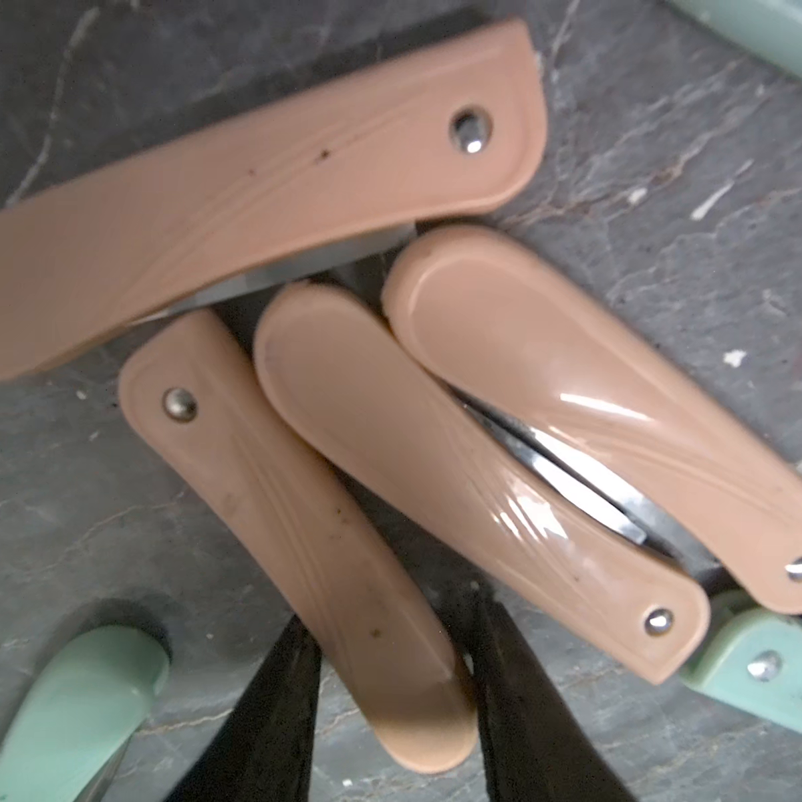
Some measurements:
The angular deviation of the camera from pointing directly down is 19°.
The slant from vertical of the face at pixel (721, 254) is 90°.
